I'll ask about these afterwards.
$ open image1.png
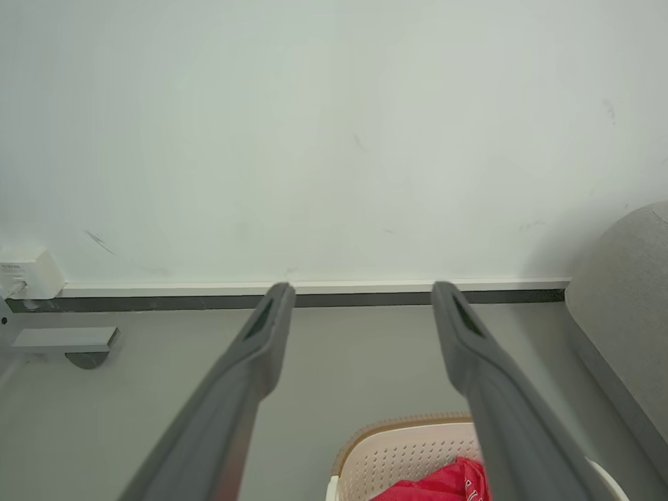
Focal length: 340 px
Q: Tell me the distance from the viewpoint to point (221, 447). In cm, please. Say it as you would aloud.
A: six centimetres
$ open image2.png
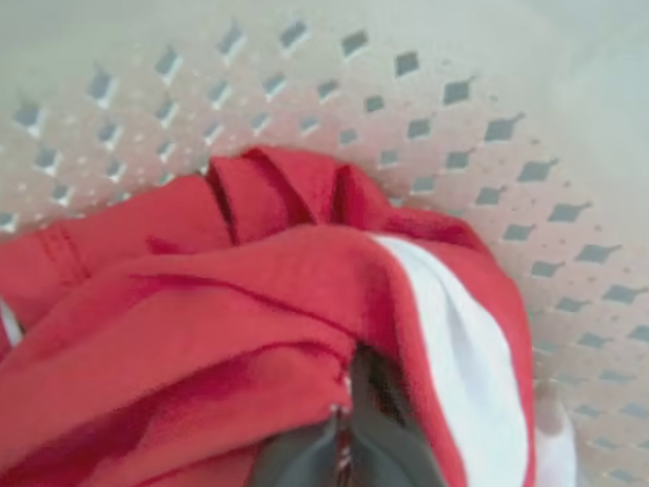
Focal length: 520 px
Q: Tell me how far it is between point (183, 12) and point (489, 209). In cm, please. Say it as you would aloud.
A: eight centimetres
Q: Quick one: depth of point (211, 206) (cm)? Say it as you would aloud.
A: twelve centimetres
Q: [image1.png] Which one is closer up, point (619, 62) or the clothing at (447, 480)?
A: the clothing at (447, 480)
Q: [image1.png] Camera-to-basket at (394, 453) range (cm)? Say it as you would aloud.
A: forty-one centimetres
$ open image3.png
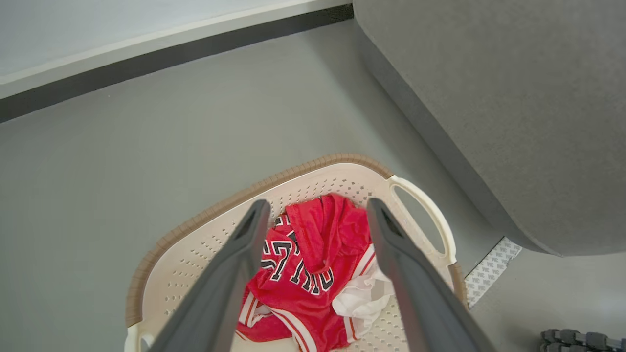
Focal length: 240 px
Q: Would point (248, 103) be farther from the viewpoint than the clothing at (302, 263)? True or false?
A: true
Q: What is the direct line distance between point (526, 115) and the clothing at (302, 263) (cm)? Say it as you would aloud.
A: thirty-two centimetres
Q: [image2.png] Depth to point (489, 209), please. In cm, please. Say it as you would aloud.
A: twelve centimetres
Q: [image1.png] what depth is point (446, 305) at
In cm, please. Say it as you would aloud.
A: nine centimetres
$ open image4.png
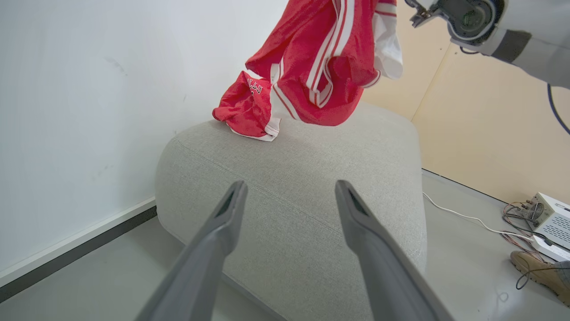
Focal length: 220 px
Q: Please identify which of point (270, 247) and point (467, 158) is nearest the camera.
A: point (270, 247)
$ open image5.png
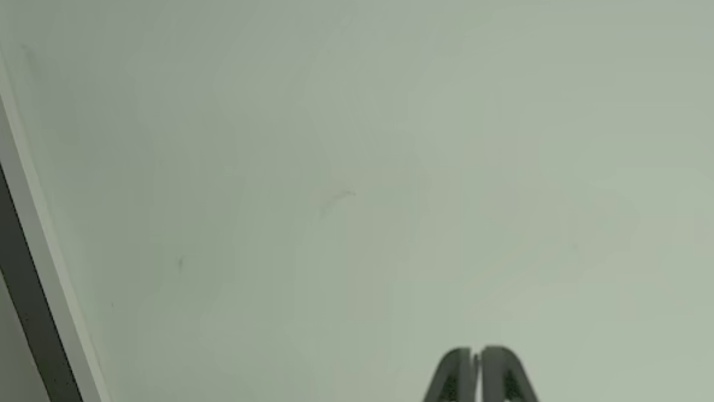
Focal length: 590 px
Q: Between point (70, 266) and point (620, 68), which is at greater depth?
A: point (70, 266)
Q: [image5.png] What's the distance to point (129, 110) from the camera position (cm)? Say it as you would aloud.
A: sixty-two centimetres
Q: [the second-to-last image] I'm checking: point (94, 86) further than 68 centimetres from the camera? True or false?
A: false
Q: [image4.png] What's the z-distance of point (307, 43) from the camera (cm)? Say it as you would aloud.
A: twenty-nine centimetres
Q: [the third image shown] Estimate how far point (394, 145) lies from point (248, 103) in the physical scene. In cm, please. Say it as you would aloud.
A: thirty centimetres
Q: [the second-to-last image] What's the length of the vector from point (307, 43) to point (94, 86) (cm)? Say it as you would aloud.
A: forty centimetres
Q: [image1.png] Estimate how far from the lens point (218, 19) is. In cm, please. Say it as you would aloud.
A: forty-six centimetres
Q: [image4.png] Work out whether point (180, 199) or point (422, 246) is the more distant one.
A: point (180, 199)
